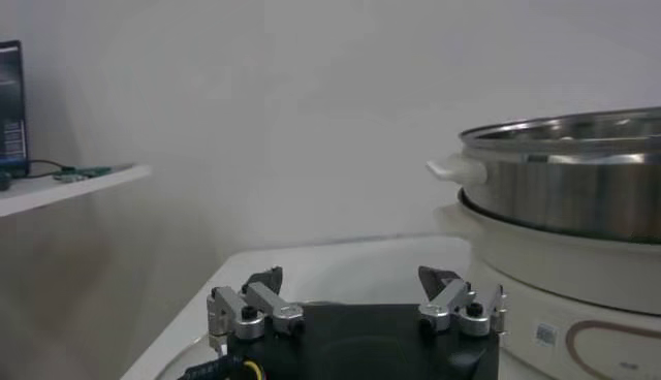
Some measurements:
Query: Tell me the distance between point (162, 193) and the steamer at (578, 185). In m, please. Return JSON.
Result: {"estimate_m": 0.735}
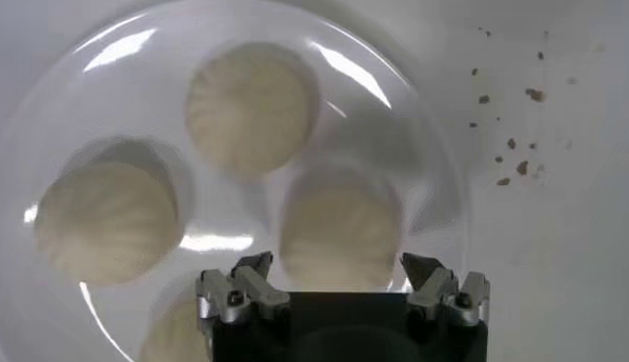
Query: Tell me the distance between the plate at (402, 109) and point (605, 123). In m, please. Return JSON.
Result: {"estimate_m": 0.165}
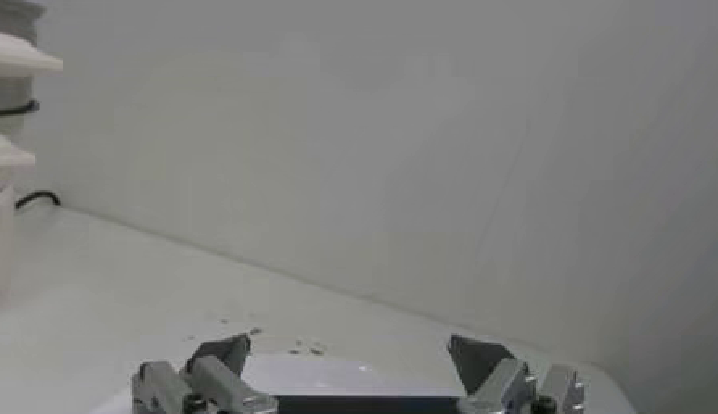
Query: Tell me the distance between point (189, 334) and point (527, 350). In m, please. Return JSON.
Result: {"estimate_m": 0.344}
